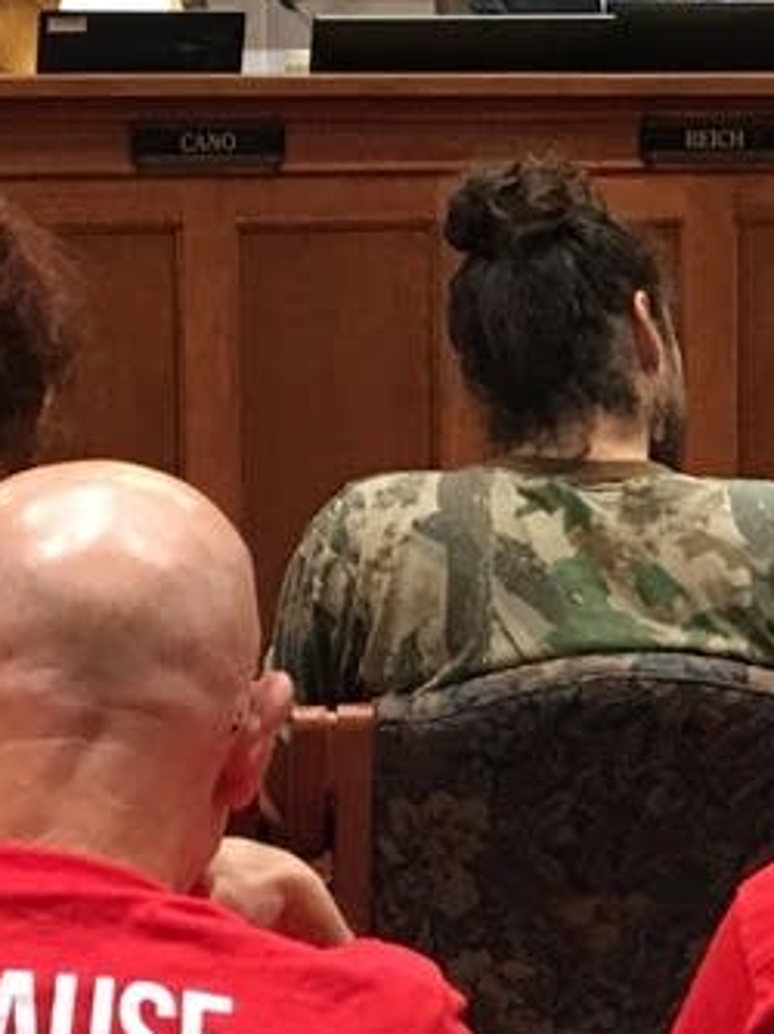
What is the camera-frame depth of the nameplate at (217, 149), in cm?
463.7
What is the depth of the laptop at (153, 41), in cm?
477.3
